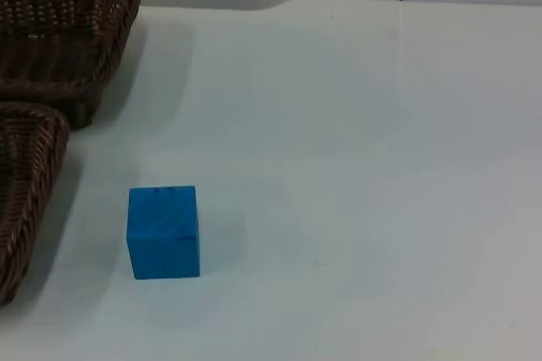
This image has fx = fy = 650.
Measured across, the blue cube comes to 49 mm.
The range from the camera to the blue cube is 461 mm.
